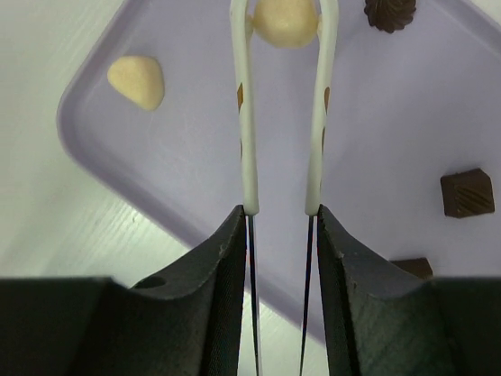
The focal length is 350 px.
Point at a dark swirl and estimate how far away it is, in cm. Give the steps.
Position in the image: (391, 3)
Opposite edges: (365, 7), (415, 7)
Size in pixels = 415 - 365 = 50 px
Real size ≈ 2.9 cm
Depth = focal length × real size / size in pixels = 350 × 2.9 / 50 = 20.3 cm
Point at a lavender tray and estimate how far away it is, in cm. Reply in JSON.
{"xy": [439, 97], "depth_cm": 21.9}
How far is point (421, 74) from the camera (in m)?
0.218
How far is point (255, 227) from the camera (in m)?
0.233
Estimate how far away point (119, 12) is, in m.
0.213
